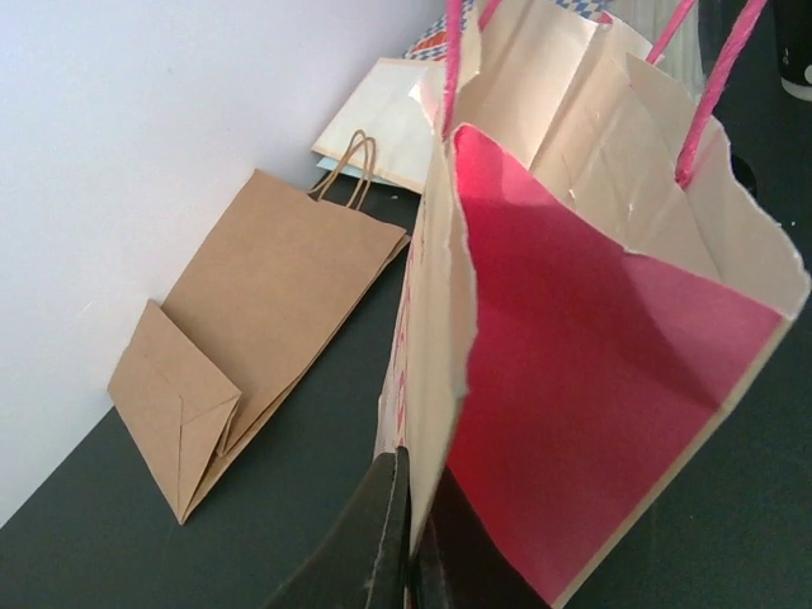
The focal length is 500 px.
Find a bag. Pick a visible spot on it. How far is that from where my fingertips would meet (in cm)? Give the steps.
Where the fingertips would meet: pixel (411, 480), depth ≈ 9.6 cm
Bag: pixel (286, 265), depth ≈ 49.5 cm
Ahead = object depth - fingertip depth = 49.5 - 9.6 = 39.9 cm
Right of the fingertips ≈ -12.1 cm
Down from the fingertips ≈ -7.5 cm
Straight-line distance = √(ahead² + right² + down²) = √(39.9² + (-12.1)² + (-7.5)²) = 42.4 cm
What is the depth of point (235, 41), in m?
0.540
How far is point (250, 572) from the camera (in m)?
0.336
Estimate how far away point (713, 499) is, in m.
0.236
